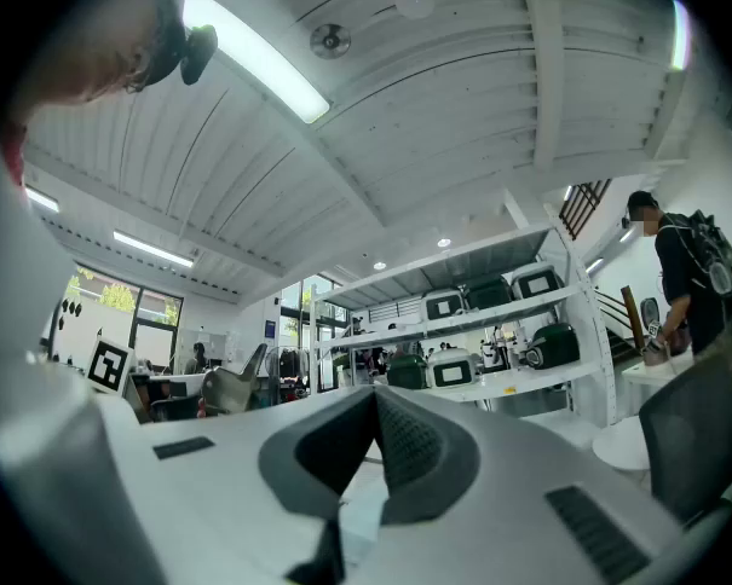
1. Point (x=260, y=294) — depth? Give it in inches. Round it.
136 inches.
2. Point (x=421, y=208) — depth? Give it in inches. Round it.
76 inches.
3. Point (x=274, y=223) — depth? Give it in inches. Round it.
82 inches.
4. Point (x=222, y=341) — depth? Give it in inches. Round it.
123 inches.
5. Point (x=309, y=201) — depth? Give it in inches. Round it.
73 inches.
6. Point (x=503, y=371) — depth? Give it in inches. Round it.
44 inches.
